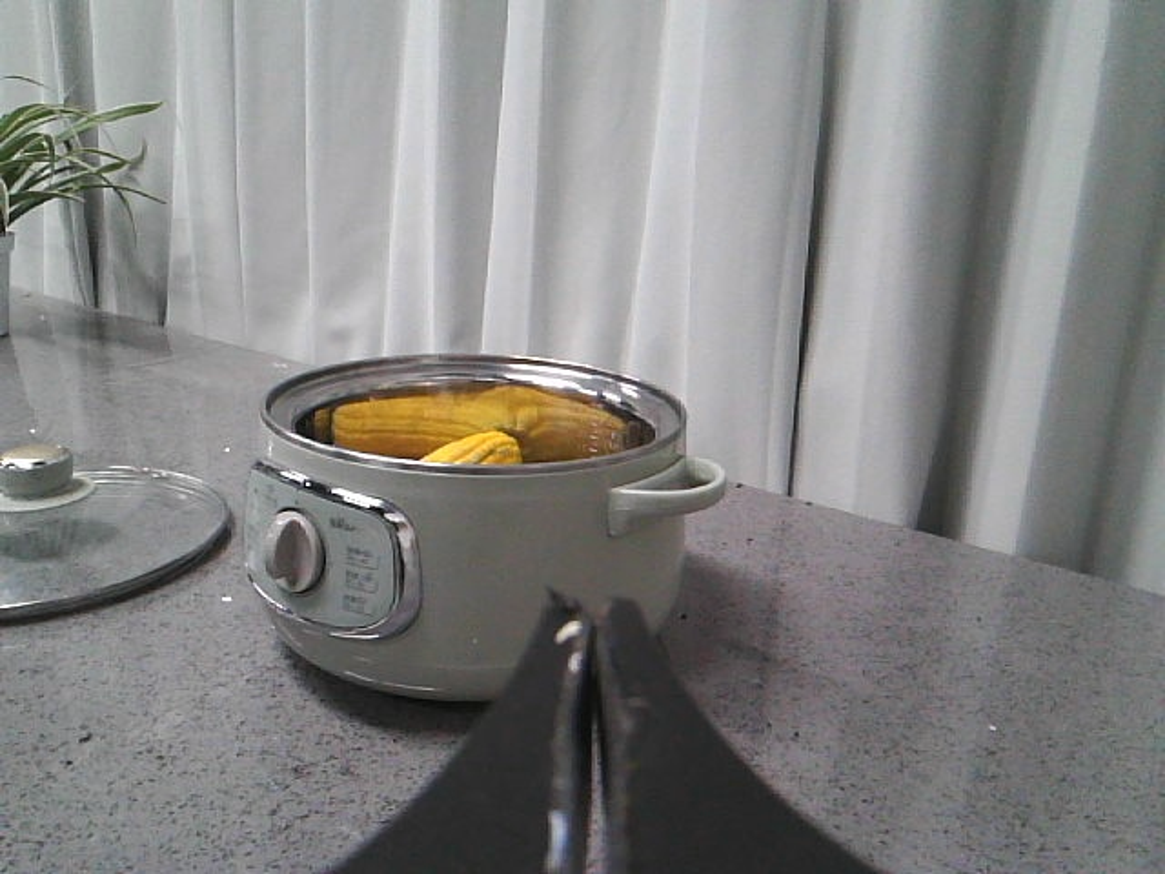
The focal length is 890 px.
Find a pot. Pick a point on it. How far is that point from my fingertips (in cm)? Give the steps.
Where the fingertips would meet: at (595, 660), depth ≈ 11.7 cm
Pot: at (406, 574), depth ≈ 40.8 cm
Forward = object depth − fingertip depth = 40.8 − 11.7 = 29.1 cm
Right of the fingertips ≈ -8.4 cm
Down from the fingertips ≈ 4.0 cm
Distance = √(forward² + right² + down²) = √(29.1² + (-8.4)² + 4.0²) = 30.6 cm
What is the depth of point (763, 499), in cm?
76.1
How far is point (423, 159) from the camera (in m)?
0.971
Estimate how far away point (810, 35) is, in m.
0.700
